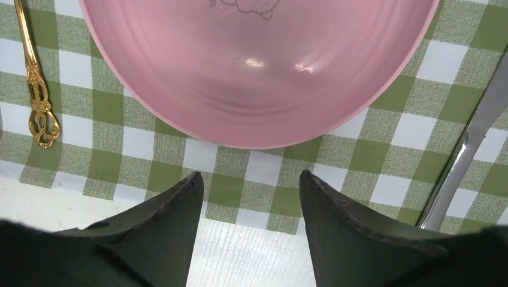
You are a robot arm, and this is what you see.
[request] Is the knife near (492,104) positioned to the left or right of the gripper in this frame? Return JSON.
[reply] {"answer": "right"}
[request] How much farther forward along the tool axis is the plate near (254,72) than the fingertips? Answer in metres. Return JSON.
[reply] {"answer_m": 0.067}
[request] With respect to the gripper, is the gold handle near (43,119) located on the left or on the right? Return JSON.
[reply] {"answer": "left"}
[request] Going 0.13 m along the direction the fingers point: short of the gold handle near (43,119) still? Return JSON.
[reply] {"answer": false}
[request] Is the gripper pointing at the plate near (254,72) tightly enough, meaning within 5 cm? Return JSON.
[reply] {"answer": true}
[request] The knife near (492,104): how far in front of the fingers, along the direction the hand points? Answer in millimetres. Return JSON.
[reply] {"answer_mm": 49}
